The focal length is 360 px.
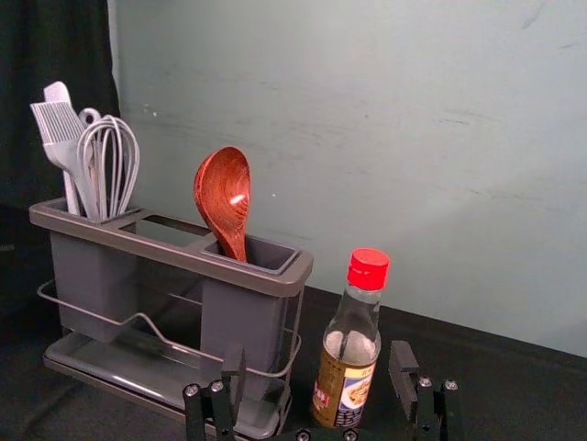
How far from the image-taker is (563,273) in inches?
29.01

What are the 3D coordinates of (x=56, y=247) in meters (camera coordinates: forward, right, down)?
(0.306, -0.202, 0.022)

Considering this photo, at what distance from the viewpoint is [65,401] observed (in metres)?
0.313

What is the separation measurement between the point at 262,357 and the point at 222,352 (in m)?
0.034

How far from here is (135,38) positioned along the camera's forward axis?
0.826 meters

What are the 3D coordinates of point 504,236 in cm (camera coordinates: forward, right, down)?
(74.5, 44.0, 3.2)

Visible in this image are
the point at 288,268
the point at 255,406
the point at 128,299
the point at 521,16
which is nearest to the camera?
the point at 288,268

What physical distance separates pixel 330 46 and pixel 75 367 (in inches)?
26.85

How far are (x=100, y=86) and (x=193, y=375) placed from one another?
744 mm

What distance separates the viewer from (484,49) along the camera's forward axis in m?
0.656

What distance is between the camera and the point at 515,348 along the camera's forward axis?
45.5 centimetres

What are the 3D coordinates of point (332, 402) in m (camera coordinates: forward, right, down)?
(0.295, 0.032, 0.149)

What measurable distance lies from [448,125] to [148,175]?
71.8 centimetres

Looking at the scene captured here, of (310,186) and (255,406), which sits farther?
(310,186)

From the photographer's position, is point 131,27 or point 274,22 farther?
point 131,27

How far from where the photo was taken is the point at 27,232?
0.605m

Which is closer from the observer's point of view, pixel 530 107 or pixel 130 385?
pixel 130 385

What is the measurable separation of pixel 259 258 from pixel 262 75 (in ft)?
1.937

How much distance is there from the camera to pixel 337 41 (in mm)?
716

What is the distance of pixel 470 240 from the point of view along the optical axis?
30.14 inches

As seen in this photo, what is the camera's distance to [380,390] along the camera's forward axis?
0.373m

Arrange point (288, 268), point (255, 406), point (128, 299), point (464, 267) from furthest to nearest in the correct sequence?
point (464, 267), point (128, 299), point (255, 406), point (288, 268)

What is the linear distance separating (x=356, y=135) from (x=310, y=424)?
0.578m
